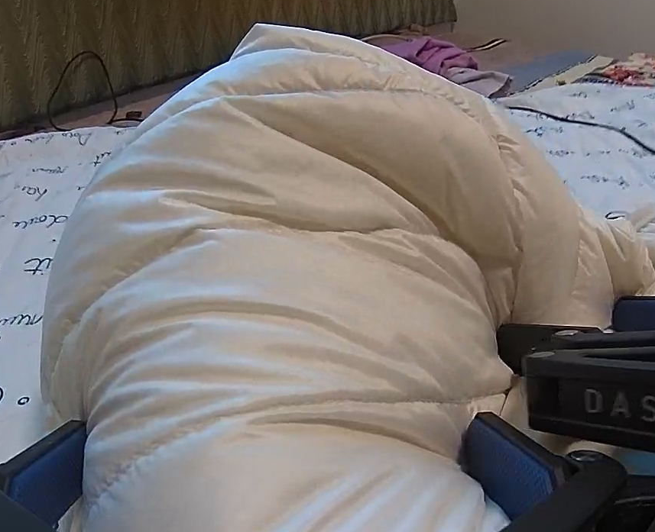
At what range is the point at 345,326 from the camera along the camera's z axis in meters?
0.12

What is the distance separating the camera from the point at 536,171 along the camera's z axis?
0.16m

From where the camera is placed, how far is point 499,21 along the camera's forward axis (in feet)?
6.38

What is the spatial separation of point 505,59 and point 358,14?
507 mm

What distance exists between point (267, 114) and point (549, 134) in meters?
0.47

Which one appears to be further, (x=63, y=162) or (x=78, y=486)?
(x=63, y=162)

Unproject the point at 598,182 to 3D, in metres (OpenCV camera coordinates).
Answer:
(0.222, -0.069, 0.427)

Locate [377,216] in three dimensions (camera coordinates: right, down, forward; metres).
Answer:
(0.012, -0.012, 0.141)

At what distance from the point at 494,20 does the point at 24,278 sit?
204.5 cm

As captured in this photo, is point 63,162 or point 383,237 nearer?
point 383,237

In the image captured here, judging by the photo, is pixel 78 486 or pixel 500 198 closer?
pixel 78 486

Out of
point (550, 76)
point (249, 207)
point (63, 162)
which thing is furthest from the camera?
point (550, 76)

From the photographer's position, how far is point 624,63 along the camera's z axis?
42.52 inches

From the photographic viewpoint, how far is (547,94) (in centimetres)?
67.3

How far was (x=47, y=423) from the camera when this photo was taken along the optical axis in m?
0.22

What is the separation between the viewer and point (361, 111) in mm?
143

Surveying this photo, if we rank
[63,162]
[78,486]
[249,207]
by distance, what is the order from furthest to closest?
1. [63,162]
2. [249,207]
3. [78,486]

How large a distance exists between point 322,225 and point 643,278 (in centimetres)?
11.2

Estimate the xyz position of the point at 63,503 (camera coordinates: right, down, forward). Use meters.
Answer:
(-0.057, 0.052, 0.108)

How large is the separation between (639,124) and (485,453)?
21.91 inches

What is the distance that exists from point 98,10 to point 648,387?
110.4cm

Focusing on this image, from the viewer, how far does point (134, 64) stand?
1.04m

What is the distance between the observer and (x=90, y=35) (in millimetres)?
949
